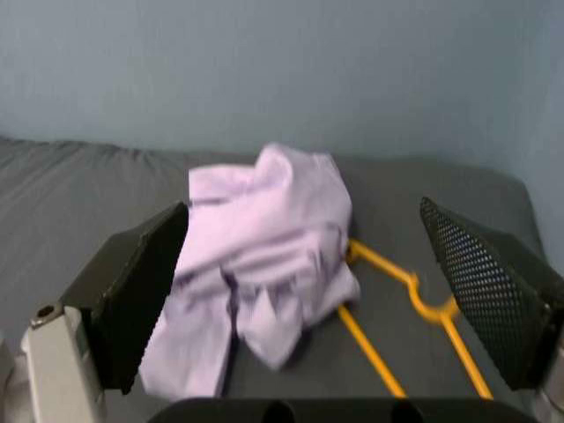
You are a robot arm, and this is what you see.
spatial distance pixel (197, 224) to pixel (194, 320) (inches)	3.9
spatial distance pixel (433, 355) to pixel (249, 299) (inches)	9.5
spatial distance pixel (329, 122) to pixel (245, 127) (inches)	7.6
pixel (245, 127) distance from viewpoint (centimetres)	64.9
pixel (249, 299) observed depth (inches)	14.7
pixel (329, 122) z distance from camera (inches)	22.6
